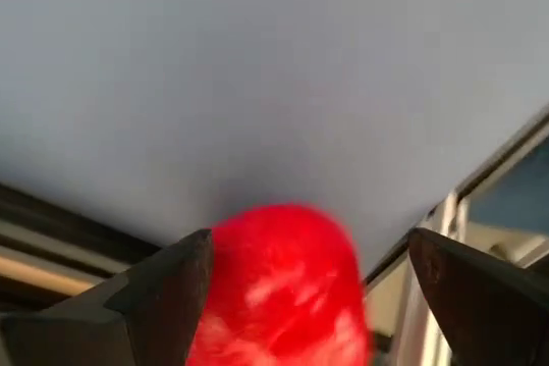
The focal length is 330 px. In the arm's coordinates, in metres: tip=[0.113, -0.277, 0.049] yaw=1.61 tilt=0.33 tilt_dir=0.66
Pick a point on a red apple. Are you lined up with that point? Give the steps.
Red apple: pixel (282, 284)
Where the gripper would land: (278, 158)
Offset right in the picture ~ -0.009 m
Offset up in the picture ~ -0.024 m
Picture right, in the arm's axes = (cos(yaw), sin(yaw)) = (cos(1.61), sin(1.61)) = (-0.039, 0.999)
Picture up, in the arm's axes = (-sin(yaw), cos(yaw)) = (-0.999, -0.039)
Move = offset right * picture right + offset up * picture up = -0.009 * (-0.039, 0.999) + (-0.024) * (-0.999, -0.039) = (0.024, -0.008) m
New position = tip + move = (0.113, -0.277) + (0.024, -0.008) = (0.137, -0.285) m
Length of the move = sqrt(0.024**2 + (-0.008)**2) = 0.025 m
Lined up (within 0.02 m)? 0.025 >= 0.02, so no
